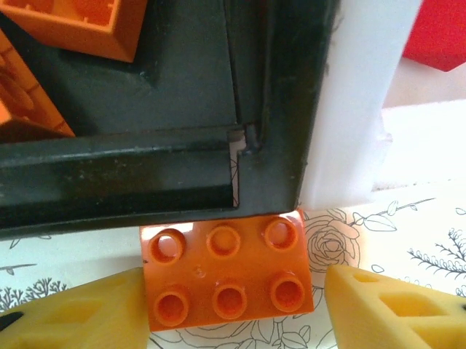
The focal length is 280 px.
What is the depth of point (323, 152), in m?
0.06
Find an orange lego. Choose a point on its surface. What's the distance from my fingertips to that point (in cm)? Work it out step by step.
Where the fingertips would meet: pixel (240, 278), depth ≈ 9.4 cm
Orange lego: pixel (214, 272), depth ≈ 8.0 cm
Forward = object depth - fingertip depth = 8.0 - 9.4 = -1.4 cm
Right of the fingertips ≈ -0.8 cm
Down from the fingertips ≈ -0.7 cm
Distance = sqrt(forward^2 + right^2 + down^2) = sqrt((-1.4)^2 + (-0.8)^2 + (-0.7)^2) = 1.8 cm
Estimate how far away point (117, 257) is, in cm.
9.9
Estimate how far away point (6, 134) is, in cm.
7.0
